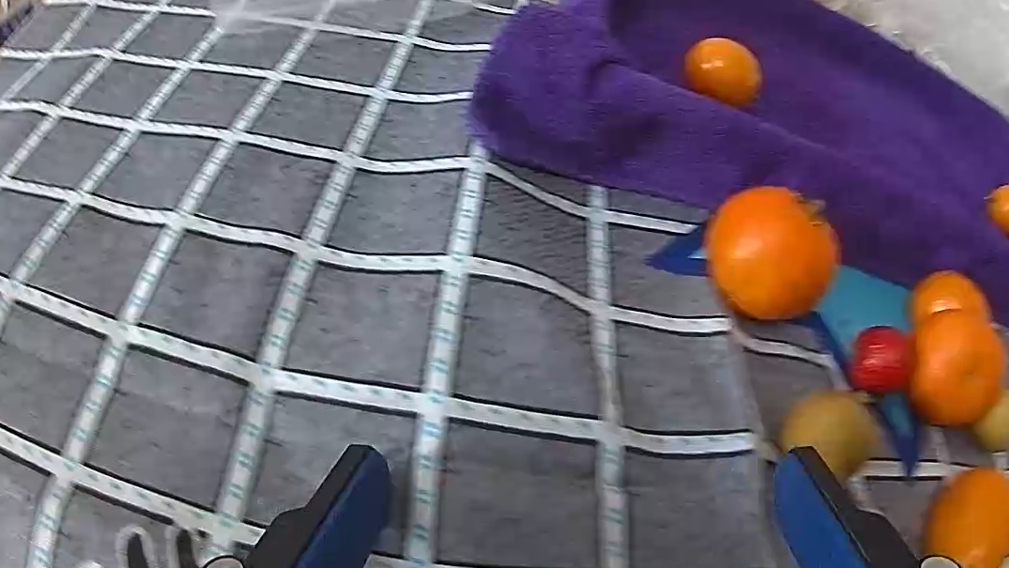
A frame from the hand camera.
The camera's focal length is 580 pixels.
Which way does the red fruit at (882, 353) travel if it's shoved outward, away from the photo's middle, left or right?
right

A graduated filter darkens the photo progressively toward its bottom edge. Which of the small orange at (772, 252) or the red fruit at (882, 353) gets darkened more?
the red fruit

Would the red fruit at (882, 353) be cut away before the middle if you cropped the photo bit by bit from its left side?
no

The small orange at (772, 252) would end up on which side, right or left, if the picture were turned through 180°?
left

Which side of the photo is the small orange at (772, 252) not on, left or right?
left

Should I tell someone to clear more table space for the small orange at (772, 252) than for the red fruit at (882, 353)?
yes

